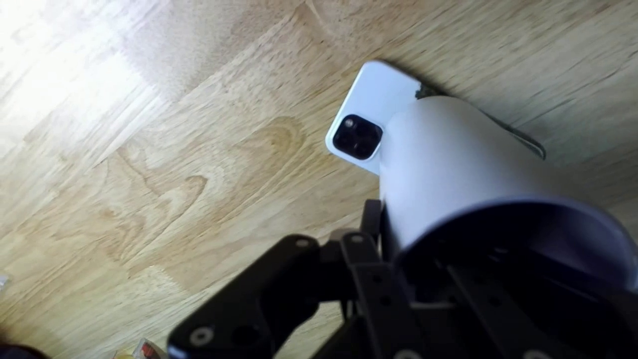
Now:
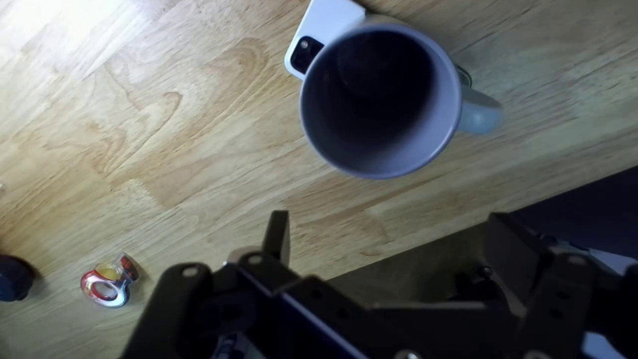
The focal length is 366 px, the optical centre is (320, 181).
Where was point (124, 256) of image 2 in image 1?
[146, 342]
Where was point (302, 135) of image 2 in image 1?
[344, 215]
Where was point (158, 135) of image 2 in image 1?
[181, 220]
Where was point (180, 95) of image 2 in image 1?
[205, 179]
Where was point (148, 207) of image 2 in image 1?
[171, 293]
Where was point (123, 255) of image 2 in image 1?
[145, 341]
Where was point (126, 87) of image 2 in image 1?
[144, 172]
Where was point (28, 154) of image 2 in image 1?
[36, 244]
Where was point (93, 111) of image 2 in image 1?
[107, 198]
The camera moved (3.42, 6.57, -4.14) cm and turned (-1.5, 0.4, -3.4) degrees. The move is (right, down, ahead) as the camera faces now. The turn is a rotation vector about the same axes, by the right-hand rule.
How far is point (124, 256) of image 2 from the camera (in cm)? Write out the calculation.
Same point in image 1: (146, 342)
Lens distortion: small
With the camera's turn undone = (146, 342) rotated by (1.5, -0.4, 3.4) degrees = (136, 321)
Disparity in y = 321 - 256 = 65 px
Pixels from centre = 321 - 181 = 140 px
Depth = (focal length × move down - pixels from centre × move ahead) / disparity = (366 × 6.57 - 140 × (-4.14)) / 65 = (2404.62 - (-579.6)) / 65 = 2984.22 / 65 = 45.9 cm
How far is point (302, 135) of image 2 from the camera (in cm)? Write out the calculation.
Same point in image 1: (344, 215)
Lens distortion: small
With the camera's turn undone = (344, 215) rotated by (1.5, -0.4, 3.4) degrees = (340, 207)
Disparity in y = 207 - 135 = 72 px
Pixels from centre = 207 - 181 = 26 px
Depth = (focal length × move down - pixels from centre × move ahead) / disparity = (366 × 6.57 - 26 × (-4.14)) / 72 = (2404.62 - (-107.64)) / 72 = 2512.26 / 72 = 34.9 cm
